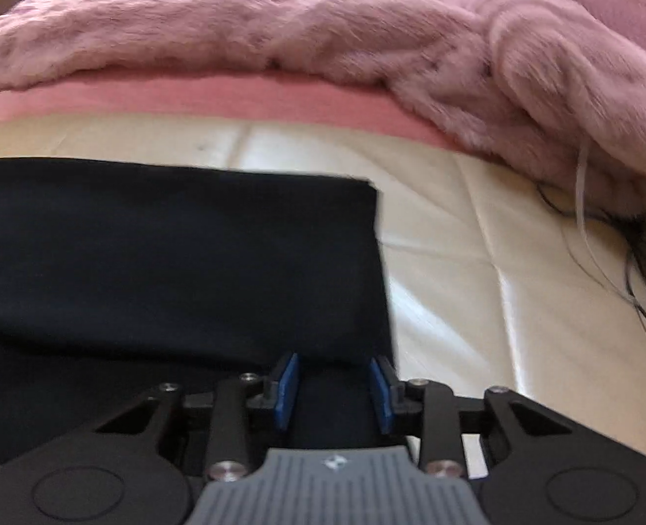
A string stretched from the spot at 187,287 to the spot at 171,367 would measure 0.037 m.
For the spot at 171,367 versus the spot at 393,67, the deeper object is the spot at 393,67.
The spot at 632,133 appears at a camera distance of 0.186 m.
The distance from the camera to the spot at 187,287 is 0.158 m.
